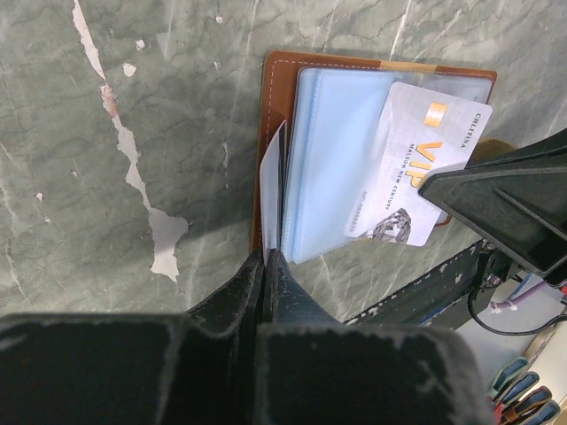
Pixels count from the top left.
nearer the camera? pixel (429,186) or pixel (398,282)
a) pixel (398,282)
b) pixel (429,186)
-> b
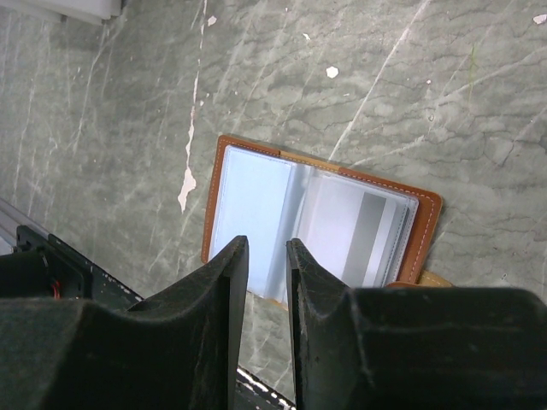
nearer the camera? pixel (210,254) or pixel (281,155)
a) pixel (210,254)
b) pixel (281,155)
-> b
